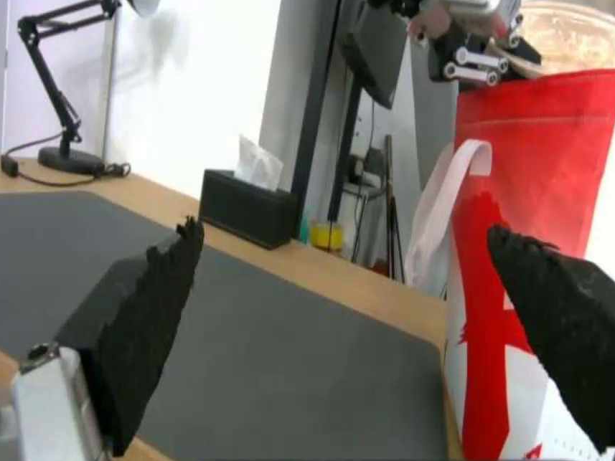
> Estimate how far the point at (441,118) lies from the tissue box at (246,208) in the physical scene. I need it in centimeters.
About 124.6 centimeters apart.
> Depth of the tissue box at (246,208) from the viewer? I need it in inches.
About 34.7 inches.
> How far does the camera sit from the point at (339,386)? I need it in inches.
The depth is 17.2 inches.
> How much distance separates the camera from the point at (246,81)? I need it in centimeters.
94.8 centimeters.
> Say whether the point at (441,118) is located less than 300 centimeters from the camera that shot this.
Yes.
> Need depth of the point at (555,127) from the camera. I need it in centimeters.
Its depth is about 24.1 centimeters.
